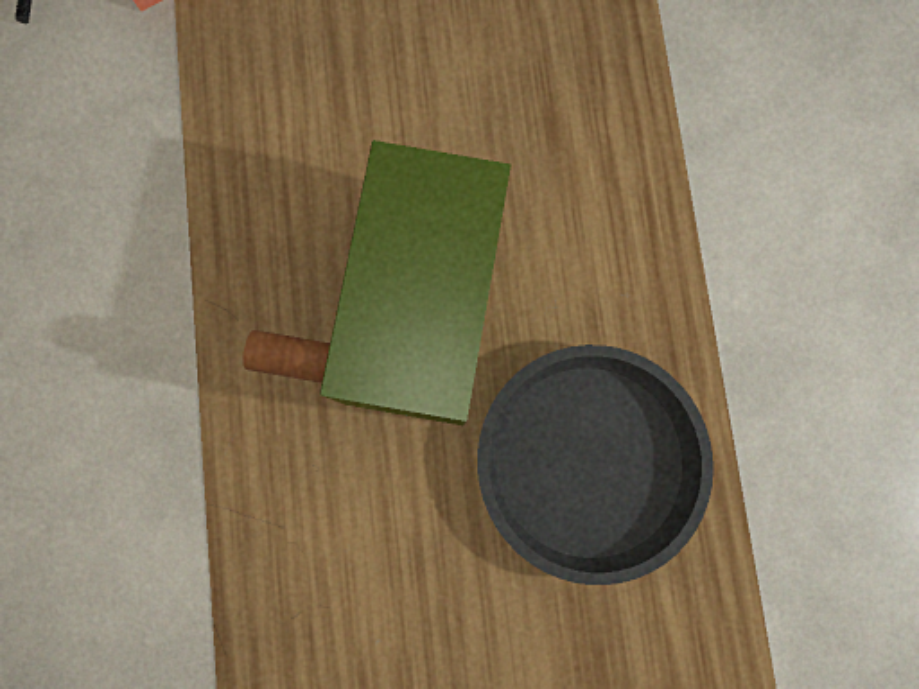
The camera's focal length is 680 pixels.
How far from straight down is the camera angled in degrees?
8
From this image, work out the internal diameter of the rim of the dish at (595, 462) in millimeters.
92
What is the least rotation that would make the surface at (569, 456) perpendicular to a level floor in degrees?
90
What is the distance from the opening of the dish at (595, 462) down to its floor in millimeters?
13
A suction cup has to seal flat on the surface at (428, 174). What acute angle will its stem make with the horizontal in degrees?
90
